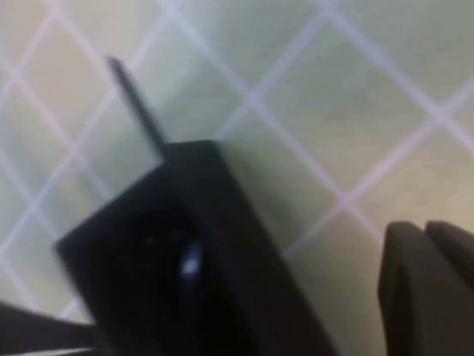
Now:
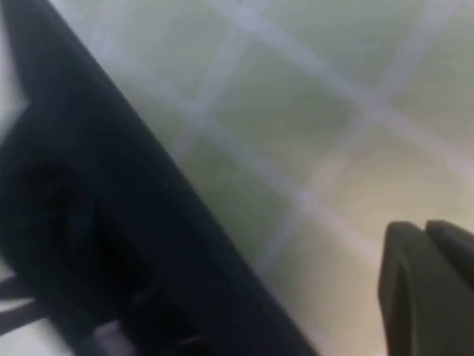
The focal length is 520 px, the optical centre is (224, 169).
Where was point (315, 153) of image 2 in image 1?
hidden
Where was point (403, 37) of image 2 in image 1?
out of view
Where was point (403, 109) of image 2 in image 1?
out of view
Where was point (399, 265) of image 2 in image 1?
on the gripper
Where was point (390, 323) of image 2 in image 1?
on the gripper
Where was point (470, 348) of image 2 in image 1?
on the gripper
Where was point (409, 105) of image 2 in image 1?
out of view
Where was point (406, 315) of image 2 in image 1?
on the gripper
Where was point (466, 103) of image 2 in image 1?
out of view
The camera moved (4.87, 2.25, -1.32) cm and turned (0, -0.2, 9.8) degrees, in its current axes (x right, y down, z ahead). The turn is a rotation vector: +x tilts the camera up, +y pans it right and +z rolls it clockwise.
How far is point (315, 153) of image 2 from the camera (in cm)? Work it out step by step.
In image 1: hidden, so can't triangulate
Depth by eye ≈ 18.5 cm
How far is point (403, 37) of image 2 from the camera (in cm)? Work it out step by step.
In image 1: out of view, so can't triangulate
Depth by eye ≈ 16.5 cm
